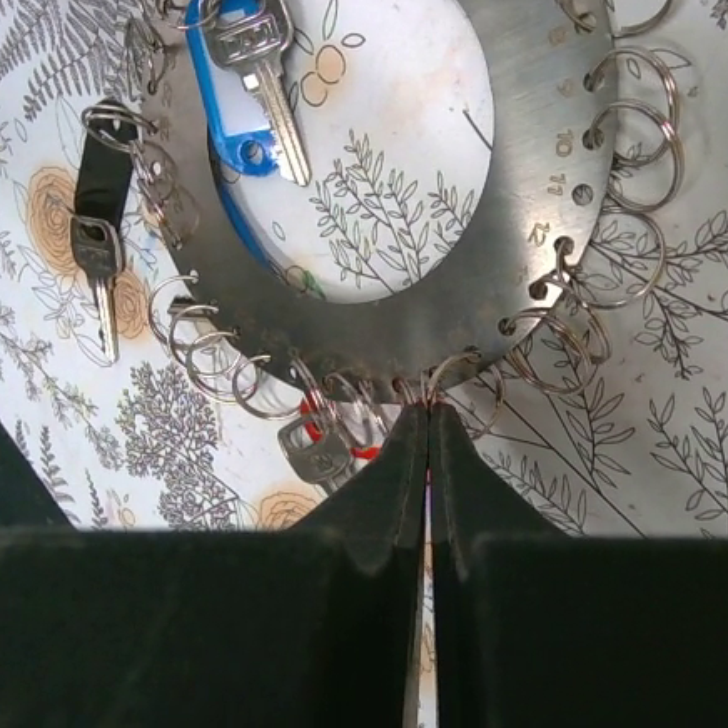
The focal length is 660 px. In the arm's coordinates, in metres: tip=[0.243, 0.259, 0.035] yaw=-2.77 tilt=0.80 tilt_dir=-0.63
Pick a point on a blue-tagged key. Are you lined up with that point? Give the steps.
Blue-tagged key: pixel (241, 34)
Spot straight below the gripper: (472, 393)
Offset right in the image ≈ -0.065 m
Offset up in the image ≈ 0.091 m
Image right, in the arm's axes = (cos(yaw), sin(yaw)) = (cos(-2.77), sin(-2.77)) = (-0.932, -0.363)
Image up, in the arm's axes = (-sin(yaw), cos(yaw)) = (0.363, -0.932)
Move = offset right × image right + offset up × image up = -0.065 × (-0.932, -0.363) + 0.091 × (0.363, -0.932) = (0.094, -0.061) m
Target = tip + move = (0.243, 0.259) + (0.094, -0.061) = (0.337, 0.198) m
Distance to move = √(0.094² + (-0.061)²) = 0.112 m
Lined up (within 0.02 m)? 0.112 ≥ 0.02, so no
